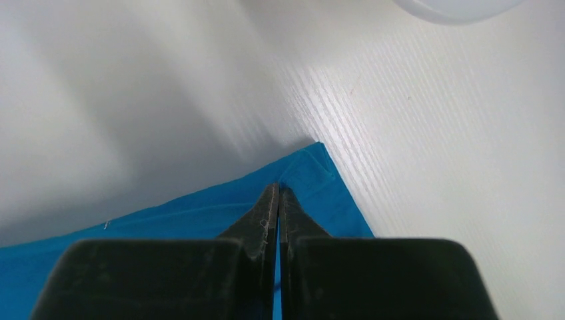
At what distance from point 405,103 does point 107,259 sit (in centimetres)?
21.1

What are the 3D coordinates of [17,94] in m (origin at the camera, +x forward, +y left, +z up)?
(0.173, 0.162, 0.040)

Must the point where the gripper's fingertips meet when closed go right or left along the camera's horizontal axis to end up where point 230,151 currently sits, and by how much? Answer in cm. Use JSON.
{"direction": "left", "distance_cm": 3.3}

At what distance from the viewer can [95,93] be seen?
17.8 cm

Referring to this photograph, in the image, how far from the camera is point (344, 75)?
0.196m

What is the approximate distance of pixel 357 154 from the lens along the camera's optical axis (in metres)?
0.209

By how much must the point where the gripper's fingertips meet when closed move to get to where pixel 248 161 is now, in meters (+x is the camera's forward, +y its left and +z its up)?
(0.050, 0.022, 0.017)

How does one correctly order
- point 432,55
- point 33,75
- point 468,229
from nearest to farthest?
point 33,75 < point 432,55 < point 468,229

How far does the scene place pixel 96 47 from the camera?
0.174 m

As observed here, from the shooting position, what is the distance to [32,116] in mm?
177

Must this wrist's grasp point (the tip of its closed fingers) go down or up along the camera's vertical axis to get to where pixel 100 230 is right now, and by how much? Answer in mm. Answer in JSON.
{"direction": "down", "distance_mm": 30}

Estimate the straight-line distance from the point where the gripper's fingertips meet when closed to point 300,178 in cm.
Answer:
5.6

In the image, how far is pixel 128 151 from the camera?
18.8cm

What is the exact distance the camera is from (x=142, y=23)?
0.174 m

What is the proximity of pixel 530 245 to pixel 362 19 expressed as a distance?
0.240 m

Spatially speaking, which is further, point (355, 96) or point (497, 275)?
point (497, 275)

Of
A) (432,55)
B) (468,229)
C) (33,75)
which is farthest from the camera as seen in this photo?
(468,229)

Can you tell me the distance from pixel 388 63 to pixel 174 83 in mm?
145

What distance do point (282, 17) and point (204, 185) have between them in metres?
0.122

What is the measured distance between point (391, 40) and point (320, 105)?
2.59 inches

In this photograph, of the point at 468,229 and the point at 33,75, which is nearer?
the point at 33,75

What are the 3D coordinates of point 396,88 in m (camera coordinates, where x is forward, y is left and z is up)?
(0.203, -0.080, 0.051)

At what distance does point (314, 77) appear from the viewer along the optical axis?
0.194 meters

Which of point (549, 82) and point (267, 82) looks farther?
point (549, 82)

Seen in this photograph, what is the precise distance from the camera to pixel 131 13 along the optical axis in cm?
17.2

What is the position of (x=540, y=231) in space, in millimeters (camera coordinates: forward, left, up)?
(247, -221, -61)

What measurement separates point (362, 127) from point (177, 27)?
138 millimetres
